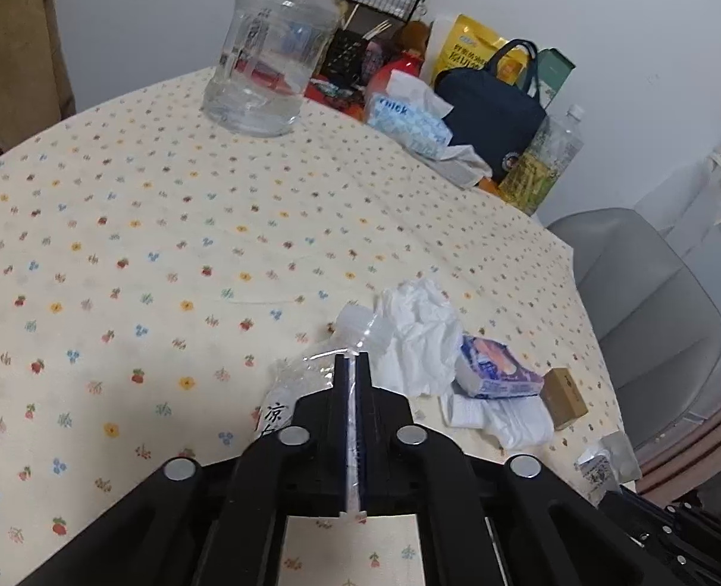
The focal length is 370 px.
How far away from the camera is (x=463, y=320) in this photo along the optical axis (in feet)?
0.99

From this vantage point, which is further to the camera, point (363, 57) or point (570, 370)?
point (363, 57)

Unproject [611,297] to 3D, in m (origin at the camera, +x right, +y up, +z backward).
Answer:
(0.506, -0.017, -0.611)

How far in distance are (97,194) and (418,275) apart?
0.27 metres

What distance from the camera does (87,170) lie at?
0.729 ft

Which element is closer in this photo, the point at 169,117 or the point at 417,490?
the point at 417,490

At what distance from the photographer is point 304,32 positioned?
0.31 meters

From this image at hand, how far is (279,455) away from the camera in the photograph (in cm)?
7.1

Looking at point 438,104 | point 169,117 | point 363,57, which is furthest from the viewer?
point 363,57

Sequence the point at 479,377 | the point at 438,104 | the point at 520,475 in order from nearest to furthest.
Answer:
the point at 520,475 → the point at 479,377 → the point at 438,104

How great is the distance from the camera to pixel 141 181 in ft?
0.80

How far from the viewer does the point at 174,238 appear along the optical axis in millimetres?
223

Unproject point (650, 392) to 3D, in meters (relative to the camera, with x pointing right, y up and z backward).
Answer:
(0.510, -0.182, -0.475)

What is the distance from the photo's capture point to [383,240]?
332 millimetres

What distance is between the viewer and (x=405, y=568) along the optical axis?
0.472ft

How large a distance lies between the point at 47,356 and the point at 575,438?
38.0 cm

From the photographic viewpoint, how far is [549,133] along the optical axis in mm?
532

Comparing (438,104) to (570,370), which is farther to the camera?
(438,104)

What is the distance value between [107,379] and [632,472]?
33.6cm

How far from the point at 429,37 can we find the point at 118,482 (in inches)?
39.09

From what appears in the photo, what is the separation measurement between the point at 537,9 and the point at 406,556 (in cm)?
111.0

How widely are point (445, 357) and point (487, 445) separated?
0.07m

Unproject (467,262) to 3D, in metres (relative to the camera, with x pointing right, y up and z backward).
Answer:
(0.113, 0.031, -0.376)
